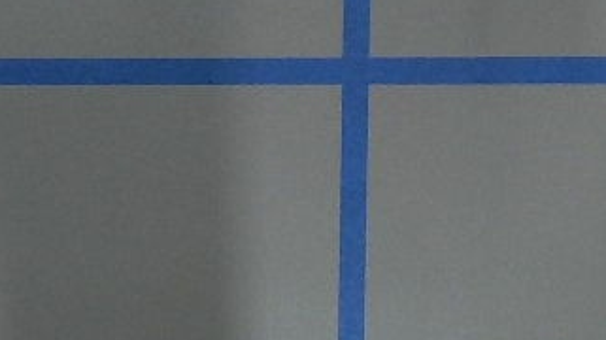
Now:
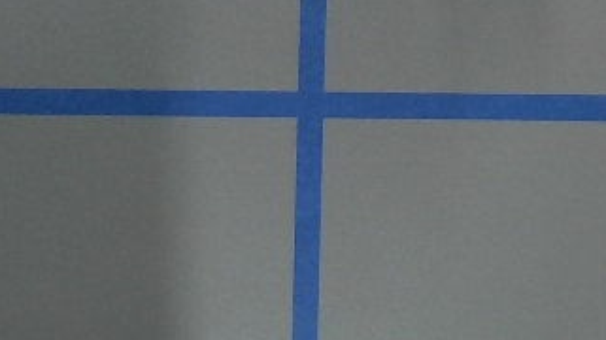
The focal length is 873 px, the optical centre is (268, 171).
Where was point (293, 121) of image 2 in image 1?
[338, 88]
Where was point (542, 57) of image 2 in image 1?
[595, 18]
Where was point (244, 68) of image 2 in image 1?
[288, 35]
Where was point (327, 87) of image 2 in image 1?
[372, 53]
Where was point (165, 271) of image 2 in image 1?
[209, 240]
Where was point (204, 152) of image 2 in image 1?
[248, 120]
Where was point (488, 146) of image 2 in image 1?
[539, 111]
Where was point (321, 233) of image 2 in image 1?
[368, 201]
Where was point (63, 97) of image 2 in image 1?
[106, 66]
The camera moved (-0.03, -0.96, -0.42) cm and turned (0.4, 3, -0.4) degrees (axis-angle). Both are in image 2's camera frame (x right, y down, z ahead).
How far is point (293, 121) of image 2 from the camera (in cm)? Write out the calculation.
Match in image 1: (338, 88)
Lens distortion: small
Without the rotation = (338, 88) rotated by (-0.4, -3, 0.4) degrees = (293, 95)
Parallax in y = 95 - 121 = -26 px
Pixels from centre = 95 - 171 = -76 px
Depth = (focal length × move down - pixels from centre × move ahead) / parallax = (873 × (-0.96) - (-76) × (-0.42)) / (-26) = (-838.08 - 31.92) / (-26) = -870 / (-26) = 33.5 cm
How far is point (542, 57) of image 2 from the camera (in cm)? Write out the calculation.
Match in image 1: (595, 18)
Lens distortion: small
Without the rotation = (595, 18) rotated by (-0.4, -3, 0.4) degrees = (544, 29)
Parallax in y = 29 - 57 = -28 px
Pixels from centre = 29 - 171 = -142 px
Depth = (focal length × move down - pixels from centre × move ahead) / parallax = (873 × (-0.96) - (-142) × (-0.42)) / (-28) = (-838.08 - 59.64) / (-28) = -897.72 / (-28) = 32.1 cm
